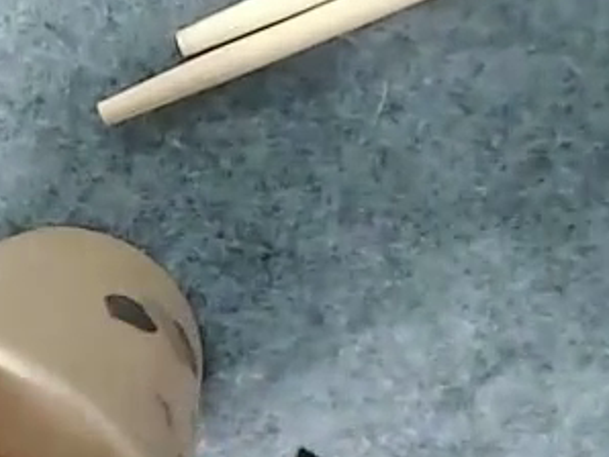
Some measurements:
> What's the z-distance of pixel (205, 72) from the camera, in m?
0.164 m
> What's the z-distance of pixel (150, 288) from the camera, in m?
0.159 m
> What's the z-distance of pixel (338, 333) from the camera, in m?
0.185 m
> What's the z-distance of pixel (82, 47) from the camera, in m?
0.164 m
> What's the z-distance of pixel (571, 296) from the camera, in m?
0.185 m
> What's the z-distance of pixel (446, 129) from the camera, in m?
0.173 m
